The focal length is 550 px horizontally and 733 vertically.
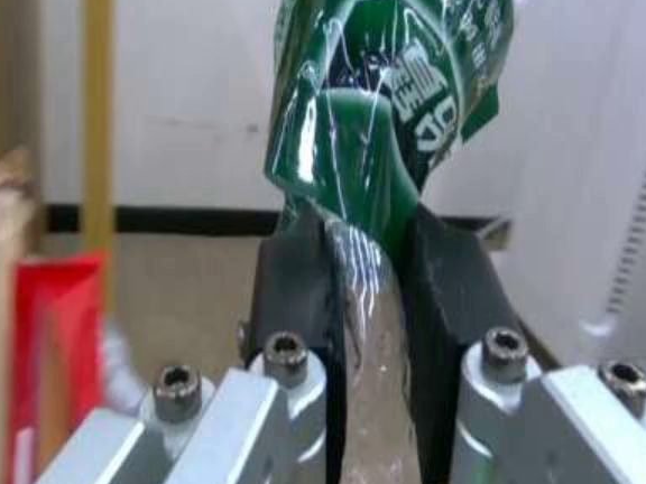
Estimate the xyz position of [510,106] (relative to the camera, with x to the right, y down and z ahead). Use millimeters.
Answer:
(504, -272, 1474)

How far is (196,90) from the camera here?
47.20 inches

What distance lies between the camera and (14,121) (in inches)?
23.61

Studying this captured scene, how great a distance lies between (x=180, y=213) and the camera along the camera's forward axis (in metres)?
1.269

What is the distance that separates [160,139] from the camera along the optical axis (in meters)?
1.208

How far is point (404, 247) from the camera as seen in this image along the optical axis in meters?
0.115

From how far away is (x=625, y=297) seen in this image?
2.974 feet

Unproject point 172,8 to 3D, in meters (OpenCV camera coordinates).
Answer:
(-0.319, -0.370, 1.139)

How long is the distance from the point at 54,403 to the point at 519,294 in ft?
3.531

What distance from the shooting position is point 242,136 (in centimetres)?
125.3

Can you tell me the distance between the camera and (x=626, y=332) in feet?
3.053

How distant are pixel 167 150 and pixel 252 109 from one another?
0.669 feet

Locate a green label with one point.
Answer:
[395, 76]
